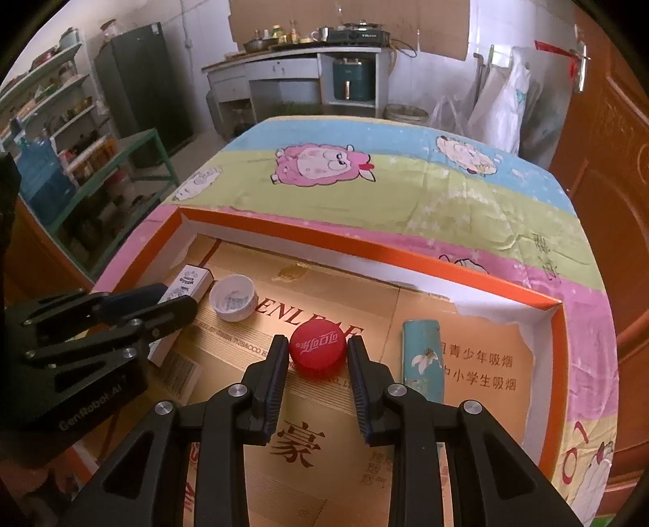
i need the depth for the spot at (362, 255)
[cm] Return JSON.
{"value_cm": 15}
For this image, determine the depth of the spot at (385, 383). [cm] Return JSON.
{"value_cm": 8}
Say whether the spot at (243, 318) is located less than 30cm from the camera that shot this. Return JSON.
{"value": true}
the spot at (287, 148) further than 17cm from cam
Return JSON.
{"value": true}
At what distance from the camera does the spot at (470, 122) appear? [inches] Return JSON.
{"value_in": 38}
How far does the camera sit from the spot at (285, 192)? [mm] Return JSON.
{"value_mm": 235}
